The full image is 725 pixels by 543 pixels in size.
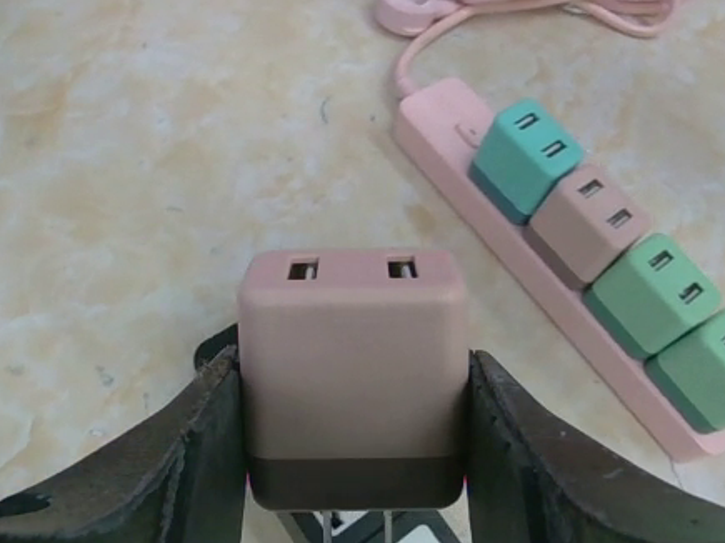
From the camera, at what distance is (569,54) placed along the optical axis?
0.46 meters

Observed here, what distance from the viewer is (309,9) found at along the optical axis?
17.28 inches

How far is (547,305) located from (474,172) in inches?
3.00

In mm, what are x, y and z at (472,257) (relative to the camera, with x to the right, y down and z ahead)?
(57, -7, 376)

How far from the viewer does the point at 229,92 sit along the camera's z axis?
0.40 meters

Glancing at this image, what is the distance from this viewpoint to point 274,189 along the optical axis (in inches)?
14.75

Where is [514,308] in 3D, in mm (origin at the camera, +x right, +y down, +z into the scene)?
(77, 19, 366)

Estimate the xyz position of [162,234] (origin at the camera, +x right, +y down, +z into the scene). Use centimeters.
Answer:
(-9.8, -1.8, 35.2)

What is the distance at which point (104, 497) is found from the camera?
0.248 ft

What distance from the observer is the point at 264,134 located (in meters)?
0.39

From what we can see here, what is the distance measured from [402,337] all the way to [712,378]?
223mm

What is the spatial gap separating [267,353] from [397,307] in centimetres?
2.3

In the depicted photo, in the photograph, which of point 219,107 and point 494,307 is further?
point 219,107

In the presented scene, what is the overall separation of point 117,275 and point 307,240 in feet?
0.30

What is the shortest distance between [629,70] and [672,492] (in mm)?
431

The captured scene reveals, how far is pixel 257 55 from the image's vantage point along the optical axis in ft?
1.36

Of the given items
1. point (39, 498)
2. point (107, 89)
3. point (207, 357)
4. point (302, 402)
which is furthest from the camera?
point (107, 89)

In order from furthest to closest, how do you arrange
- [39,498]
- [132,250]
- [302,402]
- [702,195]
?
[702,195]
[132,250]
[302,402]
[39,498]

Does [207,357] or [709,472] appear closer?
[207,357]

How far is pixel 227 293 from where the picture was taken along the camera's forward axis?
34.3cm

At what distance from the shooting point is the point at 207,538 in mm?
95

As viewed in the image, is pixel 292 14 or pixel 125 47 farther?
pixel 292 14

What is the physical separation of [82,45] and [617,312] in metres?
0.31
